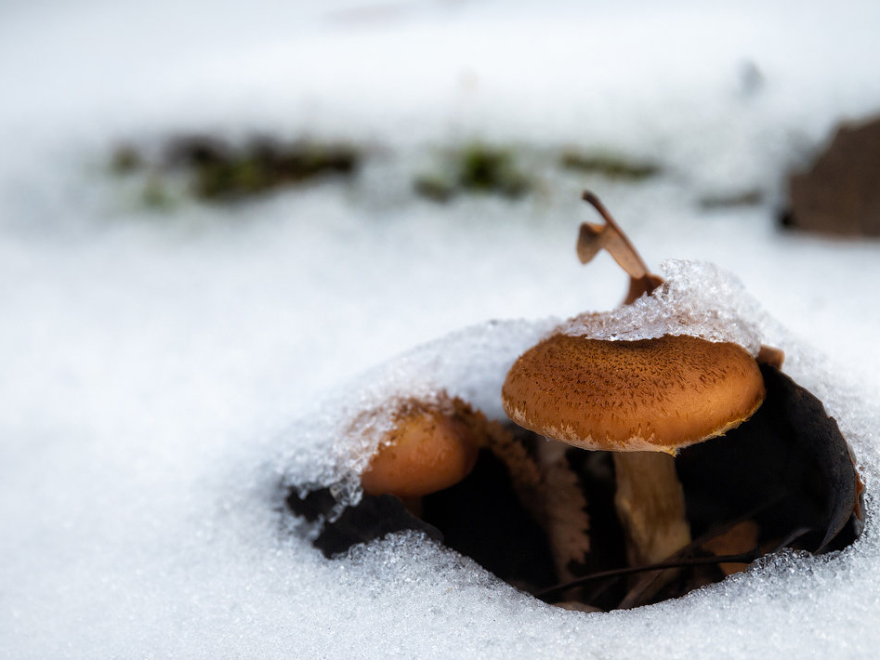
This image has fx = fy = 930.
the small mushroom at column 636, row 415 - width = 40 millimeters
